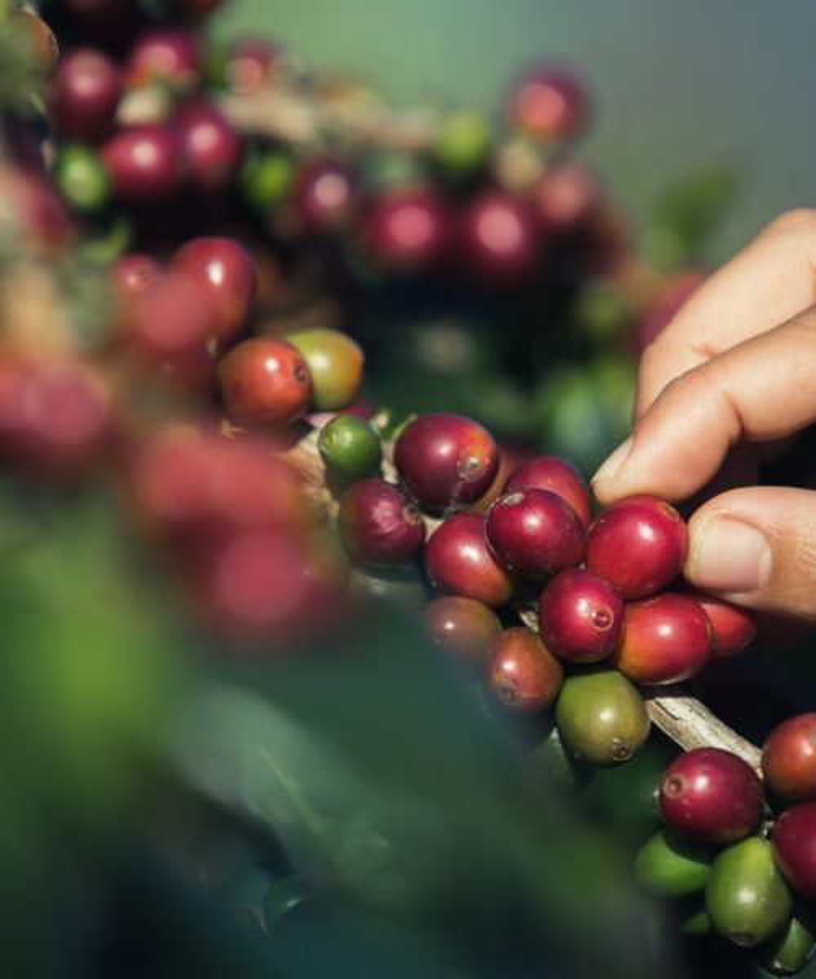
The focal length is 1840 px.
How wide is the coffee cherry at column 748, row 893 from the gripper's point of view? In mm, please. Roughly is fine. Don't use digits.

twelve millimetres

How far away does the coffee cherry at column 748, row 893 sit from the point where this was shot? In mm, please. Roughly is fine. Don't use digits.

two hundred sixty-two millimetres

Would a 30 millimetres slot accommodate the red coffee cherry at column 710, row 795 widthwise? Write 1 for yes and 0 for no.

1

